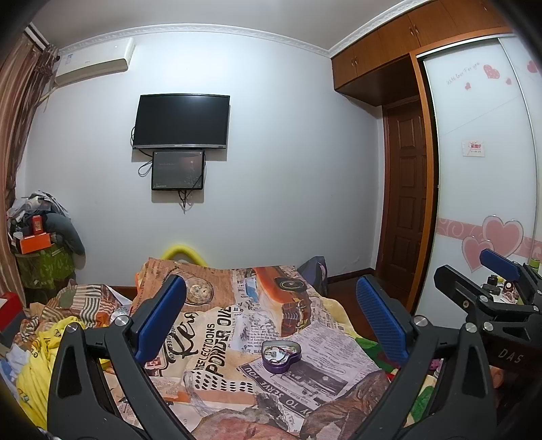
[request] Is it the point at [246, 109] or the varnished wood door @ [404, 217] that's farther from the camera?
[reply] I'd go with the varnished wood door @ [404, 217].
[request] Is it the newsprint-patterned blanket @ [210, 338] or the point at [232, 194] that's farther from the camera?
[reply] I'd go with the point at [232, 194].
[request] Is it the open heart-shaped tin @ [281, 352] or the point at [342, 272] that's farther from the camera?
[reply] I'd go with the point at [342, 272].
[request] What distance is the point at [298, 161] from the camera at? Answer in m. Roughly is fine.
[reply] About 1.75 metres.
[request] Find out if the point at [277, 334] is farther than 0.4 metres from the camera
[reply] Yes.
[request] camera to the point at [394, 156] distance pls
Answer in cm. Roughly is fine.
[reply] Close to 189 centimetres.
